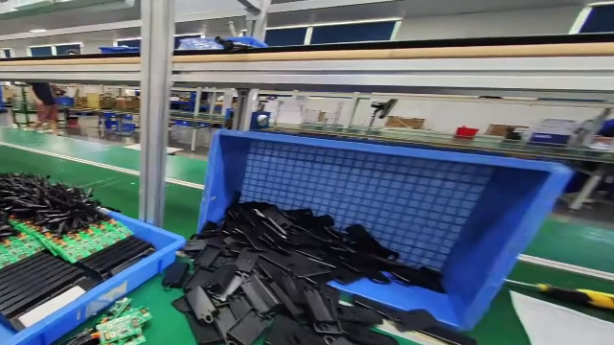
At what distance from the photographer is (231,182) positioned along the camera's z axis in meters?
0.70

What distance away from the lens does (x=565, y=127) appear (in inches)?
170.38

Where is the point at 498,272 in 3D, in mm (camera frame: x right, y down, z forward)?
(250, 190, 575)

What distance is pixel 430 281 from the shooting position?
0.71 m

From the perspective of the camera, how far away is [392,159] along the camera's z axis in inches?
27.84

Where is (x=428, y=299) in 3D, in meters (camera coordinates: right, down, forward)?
(0.191, 0.295, 0.652)

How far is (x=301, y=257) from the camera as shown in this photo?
2.052 ft

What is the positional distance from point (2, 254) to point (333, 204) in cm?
68.9

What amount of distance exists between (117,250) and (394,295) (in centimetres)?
51.2

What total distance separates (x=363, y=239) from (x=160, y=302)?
476mm

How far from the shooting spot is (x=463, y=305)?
2.016ft

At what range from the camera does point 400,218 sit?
2.448ft

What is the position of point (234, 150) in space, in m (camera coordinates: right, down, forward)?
(-0.151, -0.064, 0.656)

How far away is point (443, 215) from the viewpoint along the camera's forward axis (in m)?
0.73

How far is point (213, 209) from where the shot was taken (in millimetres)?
639

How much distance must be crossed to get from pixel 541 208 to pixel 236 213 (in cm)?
46.2
